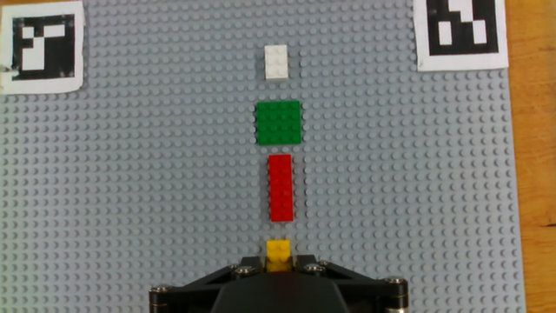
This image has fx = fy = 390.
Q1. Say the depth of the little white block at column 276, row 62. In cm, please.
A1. 28.4

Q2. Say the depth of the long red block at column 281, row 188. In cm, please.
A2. 27.7

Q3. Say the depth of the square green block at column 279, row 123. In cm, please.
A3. 28.6

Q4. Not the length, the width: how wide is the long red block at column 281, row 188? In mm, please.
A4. 16

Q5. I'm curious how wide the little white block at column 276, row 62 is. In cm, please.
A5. 1.6

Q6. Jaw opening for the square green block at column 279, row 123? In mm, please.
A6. 32

